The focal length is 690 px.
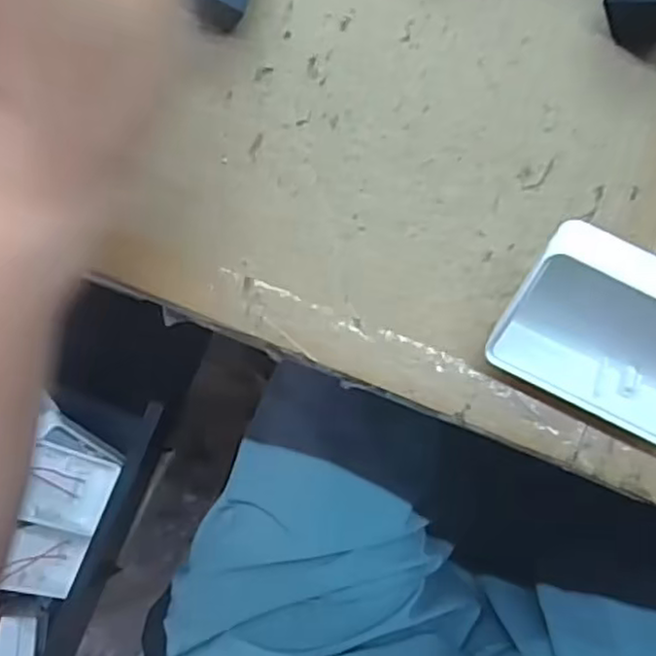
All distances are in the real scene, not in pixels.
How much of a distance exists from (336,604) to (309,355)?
218 mm

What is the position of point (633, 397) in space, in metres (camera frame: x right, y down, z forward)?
(0.115, 0.028, 0.258)

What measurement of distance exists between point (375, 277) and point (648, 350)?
107 mm

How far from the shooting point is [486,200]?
281 mm

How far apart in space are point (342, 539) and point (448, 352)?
0.206m

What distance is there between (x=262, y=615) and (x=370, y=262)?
249 millimetres

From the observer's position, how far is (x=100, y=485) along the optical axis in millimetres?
513

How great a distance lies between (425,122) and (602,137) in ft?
0.227

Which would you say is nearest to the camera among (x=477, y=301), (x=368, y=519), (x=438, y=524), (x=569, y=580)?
(x=477, y=301)

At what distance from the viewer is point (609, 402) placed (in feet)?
0.832

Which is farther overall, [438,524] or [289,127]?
[438,524]

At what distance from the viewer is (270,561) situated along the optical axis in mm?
423

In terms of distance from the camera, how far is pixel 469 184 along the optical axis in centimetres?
28.2

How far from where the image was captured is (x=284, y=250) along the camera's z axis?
0.281 metres

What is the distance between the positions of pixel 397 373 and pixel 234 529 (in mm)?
232

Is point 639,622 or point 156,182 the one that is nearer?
point 156,182

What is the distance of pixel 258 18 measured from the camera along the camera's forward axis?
0.297 meters

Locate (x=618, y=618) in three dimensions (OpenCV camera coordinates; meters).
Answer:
(0.204, 0.205, 0.456)

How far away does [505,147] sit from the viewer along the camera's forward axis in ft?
0.928

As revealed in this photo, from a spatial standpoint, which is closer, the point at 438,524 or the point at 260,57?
the point at 260,57

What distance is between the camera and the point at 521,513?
593 millimetres

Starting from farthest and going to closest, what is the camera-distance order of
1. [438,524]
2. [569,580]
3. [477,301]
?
[438,524] > [569,580] > [477,301]

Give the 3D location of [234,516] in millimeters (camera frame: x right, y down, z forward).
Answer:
(-64, 132, 459)
